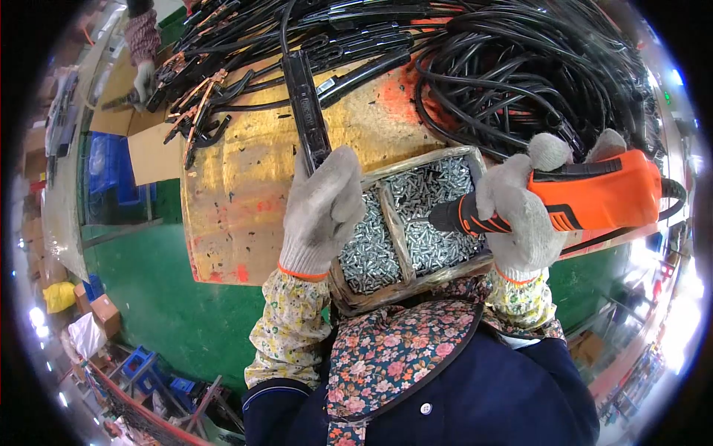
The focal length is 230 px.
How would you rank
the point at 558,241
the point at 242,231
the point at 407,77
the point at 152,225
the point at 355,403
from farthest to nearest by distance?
the point at 152,225, the point at 242,231, the point at 407,77, the point at 355,403, the point at 558,241

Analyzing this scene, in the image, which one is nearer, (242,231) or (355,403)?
(355,403)

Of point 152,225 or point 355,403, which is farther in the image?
point 152,225

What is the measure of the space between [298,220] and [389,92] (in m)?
0.231

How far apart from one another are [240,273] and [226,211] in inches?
4.18

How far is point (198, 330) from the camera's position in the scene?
111.8cm

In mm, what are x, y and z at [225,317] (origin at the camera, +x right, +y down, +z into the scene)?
(-864, 574, 1158)

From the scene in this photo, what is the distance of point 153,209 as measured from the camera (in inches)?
40.25

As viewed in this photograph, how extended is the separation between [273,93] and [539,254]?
38.1cm

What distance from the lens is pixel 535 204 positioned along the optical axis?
0.360 ft

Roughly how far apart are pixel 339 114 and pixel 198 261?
1.143ft

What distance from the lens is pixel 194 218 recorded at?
322mm

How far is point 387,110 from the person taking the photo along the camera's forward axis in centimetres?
30.4

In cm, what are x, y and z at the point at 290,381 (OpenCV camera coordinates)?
(-9.0, 19.3, 22.5)

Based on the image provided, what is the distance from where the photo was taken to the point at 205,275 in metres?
0.339

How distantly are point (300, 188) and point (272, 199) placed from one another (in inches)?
5.09

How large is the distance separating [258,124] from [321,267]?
23.7cm

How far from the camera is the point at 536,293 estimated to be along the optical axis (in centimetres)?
19.6

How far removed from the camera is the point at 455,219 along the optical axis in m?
0.206

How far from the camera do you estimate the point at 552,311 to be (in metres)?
0.222

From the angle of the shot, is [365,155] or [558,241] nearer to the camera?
[558,241]

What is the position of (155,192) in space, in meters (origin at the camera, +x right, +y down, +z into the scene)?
(-1.354, -0.220, 1.010)

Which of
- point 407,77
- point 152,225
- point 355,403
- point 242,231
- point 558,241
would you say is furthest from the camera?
point 152,225
